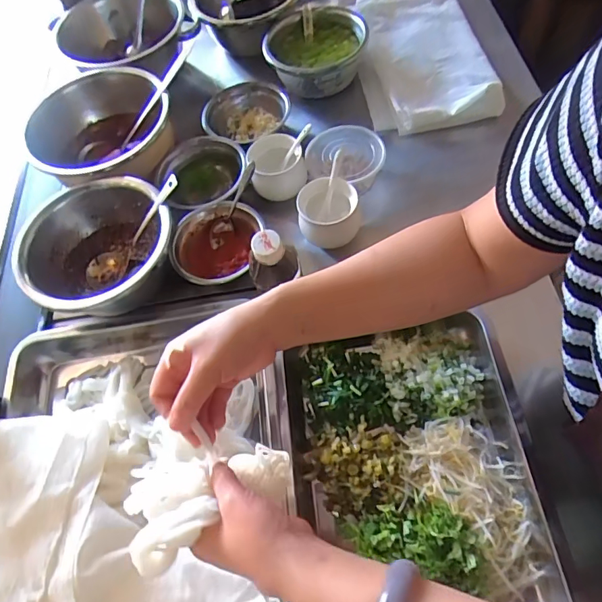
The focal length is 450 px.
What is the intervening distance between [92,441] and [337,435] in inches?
10.98

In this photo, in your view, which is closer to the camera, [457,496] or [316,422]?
[457,496]

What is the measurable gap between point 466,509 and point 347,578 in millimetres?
223

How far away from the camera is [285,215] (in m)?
0.742

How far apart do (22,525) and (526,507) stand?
1.712ft

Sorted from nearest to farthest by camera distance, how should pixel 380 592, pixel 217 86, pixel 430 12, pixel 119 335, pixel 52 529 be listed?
1. pixel 380 592
2. pixel 52 529
3. pixel 119 335
4. pixel 430 12
5. pixel 217 86

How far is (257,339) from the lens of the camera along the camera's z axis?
36.6 cm

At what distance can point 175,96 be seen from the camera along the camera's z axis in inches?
39.54

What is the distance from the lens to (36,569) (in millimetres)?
463

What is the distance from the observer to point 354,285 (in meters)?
0.386

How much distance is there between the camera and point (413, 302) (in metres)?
0.395

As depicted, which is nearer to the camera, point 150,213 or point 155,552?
point 155,552

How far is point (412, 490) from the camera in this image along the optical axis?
1.614 feet

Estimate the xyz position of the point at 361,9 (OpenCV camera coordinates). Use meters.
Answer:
(0.119, -0.576, 0.896)

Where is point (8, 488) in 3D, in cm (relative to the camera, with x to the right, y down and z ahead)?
(-31.9, 20.4, 49.5)

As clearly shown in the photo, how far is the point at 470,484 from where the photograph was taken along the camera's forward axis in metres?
0.476

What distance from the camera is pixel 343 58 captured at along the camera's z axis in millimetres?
771

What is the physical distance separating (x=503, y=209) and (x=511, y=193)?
1.4cm

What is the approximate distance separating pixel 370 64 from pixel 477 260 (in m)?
0.560

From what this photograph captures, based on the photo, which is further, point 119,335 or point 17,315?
point 17,315

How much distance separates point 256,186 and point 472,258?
0.385m

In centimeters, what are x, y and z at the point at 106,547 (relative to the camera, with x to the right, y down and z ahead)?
(-19.7, 25.0, 45.9)

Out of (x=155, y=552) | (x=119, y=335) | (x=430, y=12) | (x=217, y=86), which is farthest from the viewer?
(x=217, y=86)
